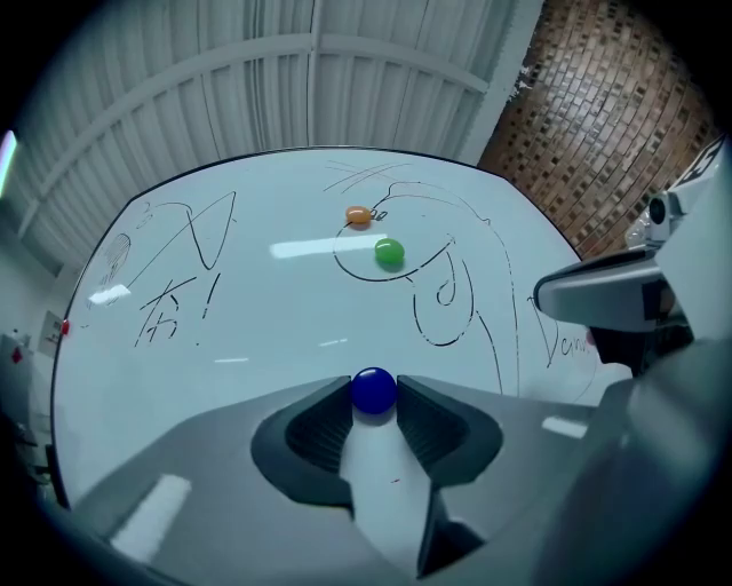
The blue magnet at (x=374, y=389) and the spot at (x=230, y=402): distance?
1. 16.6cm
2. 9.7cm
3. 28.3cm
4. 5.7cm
2.
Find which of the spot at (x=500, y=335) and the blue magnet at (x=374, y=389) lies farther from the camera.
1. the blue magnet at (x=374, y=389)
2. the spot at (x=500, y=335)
2.
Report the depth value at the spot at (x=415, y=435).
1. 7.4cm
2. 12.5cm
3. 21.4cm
1.
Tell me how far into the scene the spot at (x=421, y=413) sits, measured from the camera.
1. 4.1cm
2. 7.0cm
2.
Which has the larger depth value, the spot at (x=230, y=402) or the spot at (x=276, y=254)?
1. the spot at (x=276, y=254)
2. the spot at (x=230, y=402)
1.
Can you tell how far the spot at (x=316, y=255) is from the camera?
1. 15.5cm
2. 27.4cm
1.
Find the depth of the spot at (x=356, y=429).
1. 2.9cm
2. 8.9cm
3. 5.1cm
2.
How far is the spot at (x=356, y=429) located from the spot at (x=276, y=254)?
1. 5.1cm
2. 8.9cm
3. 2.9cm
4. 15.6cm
4.
